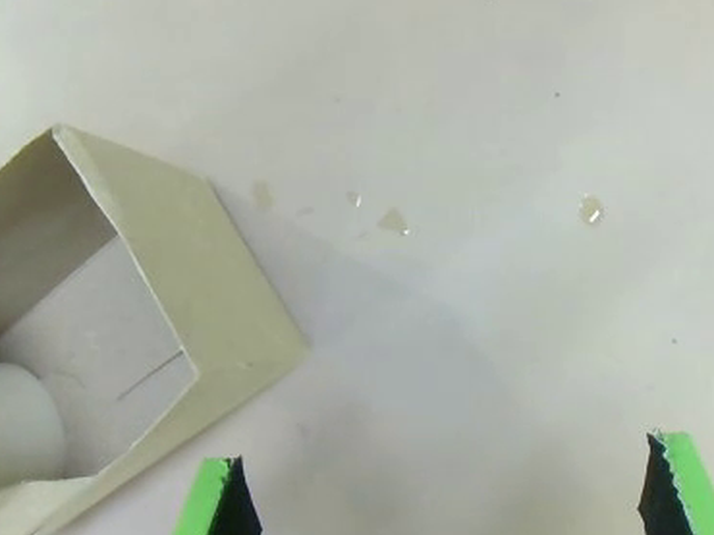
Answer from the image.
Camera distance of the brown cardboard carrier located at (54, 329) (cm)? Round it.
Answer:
Roughly 28 centimeters.
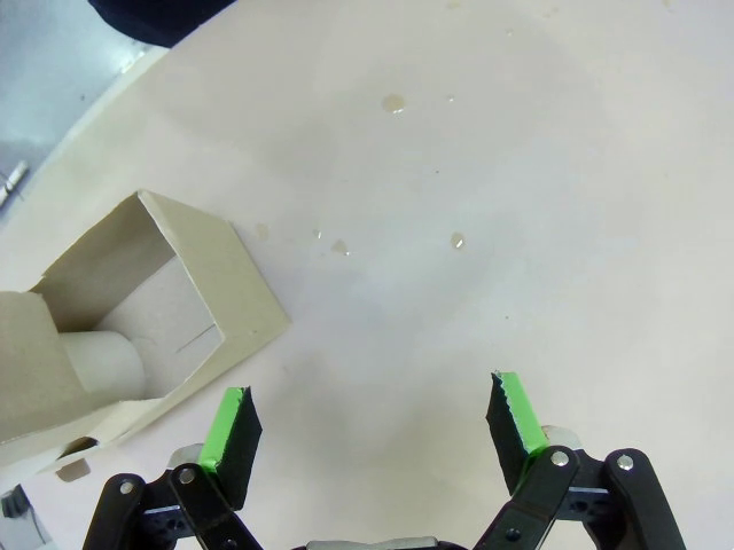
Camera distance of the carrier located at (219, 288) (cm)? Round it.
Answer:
Roughly 18 centimeters.
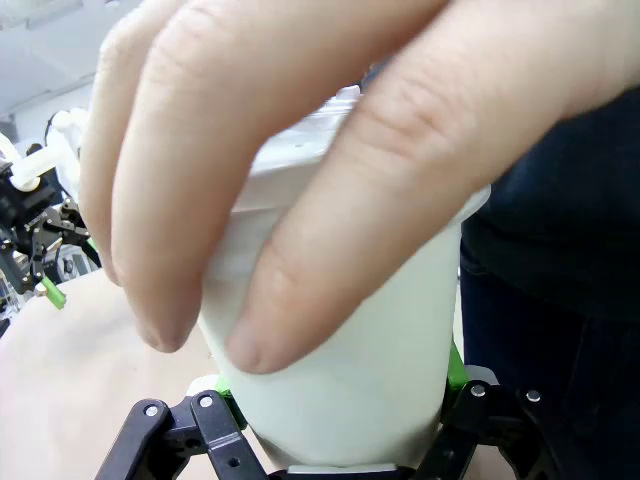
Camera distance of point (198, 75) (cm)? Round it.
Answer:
Roughly 5 centimeters.
